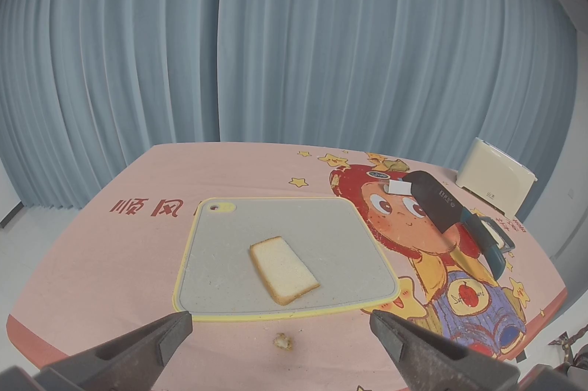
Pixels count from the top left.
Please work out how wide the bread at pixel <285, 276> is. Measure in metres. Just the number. 0.048
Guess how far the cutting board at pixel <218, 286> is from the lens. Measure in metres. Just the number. 0.198
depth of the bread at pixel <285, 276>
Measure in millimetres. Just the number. 199
